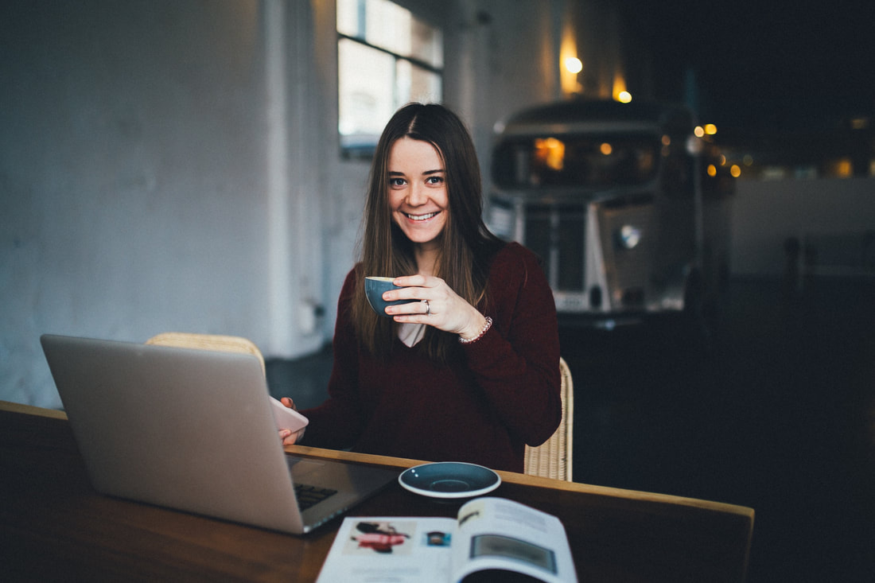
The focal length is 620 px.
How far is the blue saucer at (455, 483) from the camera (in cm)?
87.2
